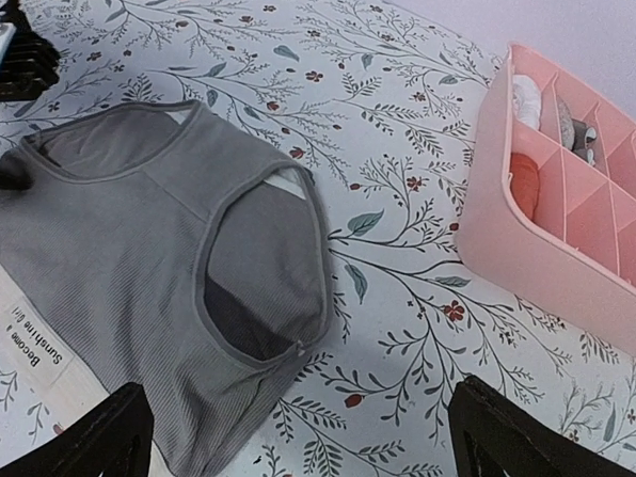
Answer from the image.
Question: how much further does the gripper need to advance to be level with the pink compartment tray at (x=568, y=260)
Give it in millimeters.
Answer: 84

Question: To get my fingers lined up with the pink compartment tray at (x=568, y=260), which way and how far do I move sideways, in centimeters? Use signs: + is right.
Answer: 16.1

